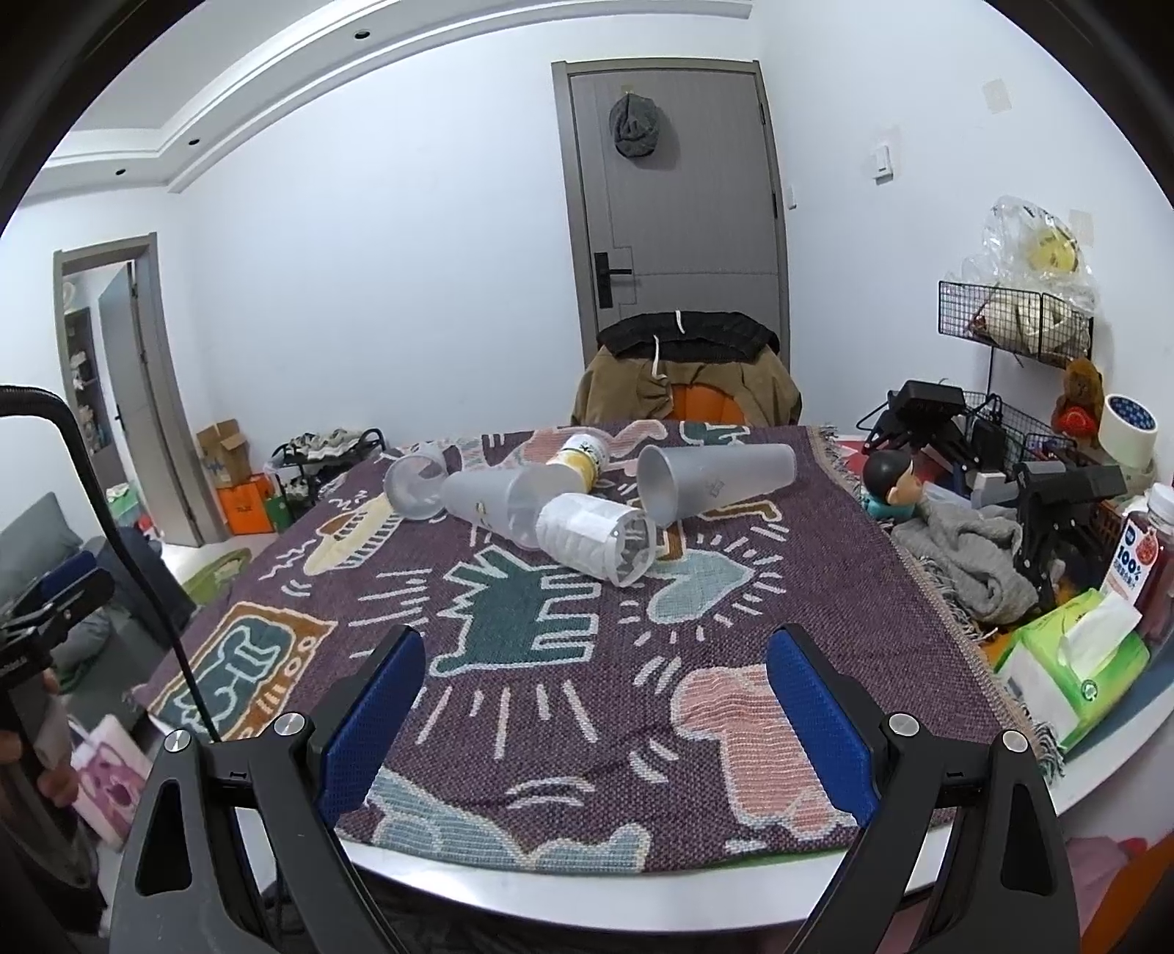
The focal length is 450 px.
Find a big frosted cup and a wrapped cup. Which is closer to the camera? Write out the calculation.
Big frosted cup: at (715, 478), depth: about 45.3 cm
Wrapped cup: at (594, 540), depth: about 37.4 cm
Depths: 37.4 < 45.3
Closer: wrapped cup
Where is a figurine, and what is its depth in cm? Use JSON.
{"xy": [891, 478], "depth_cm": 38.9}
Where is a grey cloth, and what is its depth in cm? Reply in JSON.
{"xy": [961, 551], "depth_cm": 32.0}
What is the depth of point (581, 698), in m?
0.288
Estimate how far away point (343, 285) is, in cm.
169.8
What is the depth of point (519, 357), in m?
1.858
